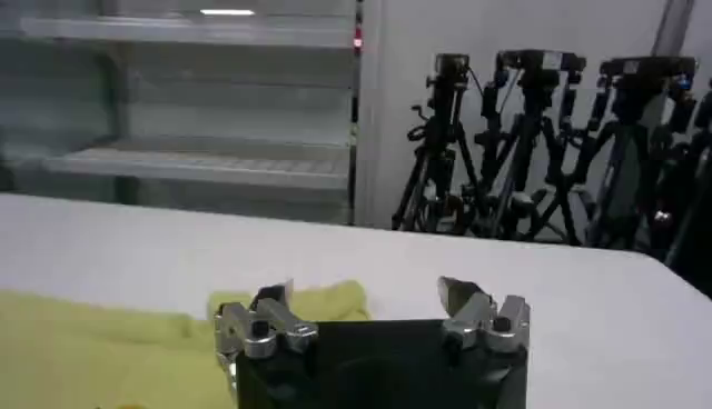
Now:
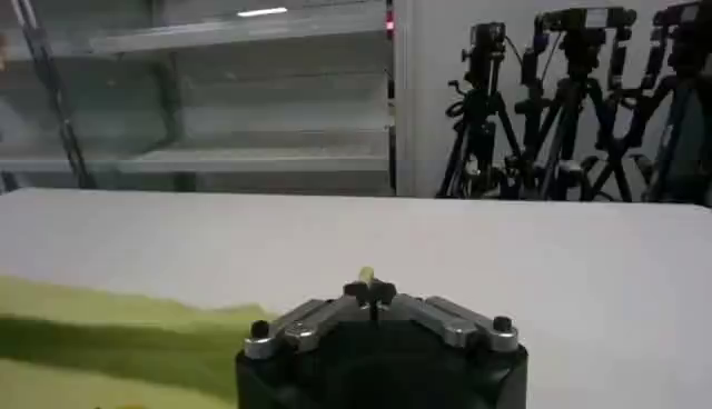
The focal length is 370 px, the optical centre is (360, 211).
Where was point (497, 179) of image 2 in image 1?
[454, 206]
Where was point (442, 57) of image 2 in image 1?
[406, 80]
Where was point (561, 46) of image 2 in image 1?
[519, 83]
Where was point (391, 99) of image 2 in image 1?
[354, 117]
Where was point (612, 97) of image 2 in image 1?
[562, 135]
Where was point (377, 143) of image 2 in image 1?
[338, 161]
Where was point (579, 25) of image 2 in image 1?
[536, 65]
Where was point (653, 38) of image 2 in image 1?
[599, 85]
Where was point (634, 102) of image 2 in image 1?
[581, 142]
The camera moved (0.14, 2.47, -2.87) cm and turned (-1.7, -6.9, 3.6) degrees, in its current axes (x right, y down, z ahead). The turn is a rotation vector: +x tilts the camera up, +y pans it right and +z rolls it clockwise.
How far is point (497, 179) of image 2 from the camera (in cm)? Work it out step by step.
In image 1: (454, 206)
Lens distortion: small
Corrected for the turn = (454, 206) rotated by (1.7, 6.9, -3.6) degrees = (502, 187)
Parallax in y = 187 - 179 = 8 px, too small to triangulate
Estimated depth: about 108.4 cm
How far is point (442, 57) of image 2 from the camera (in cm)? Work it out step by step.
In image 1: (406, 80)
Lens distortion: small
Corrected for the turn = (406, 80) rotated by (1.7, 6.9, -3.6) degrees = (444, 60)
Parallax in y = 60 - 57 = 3 px, too small to triangulate
Estimated depth: about 137.7 cm
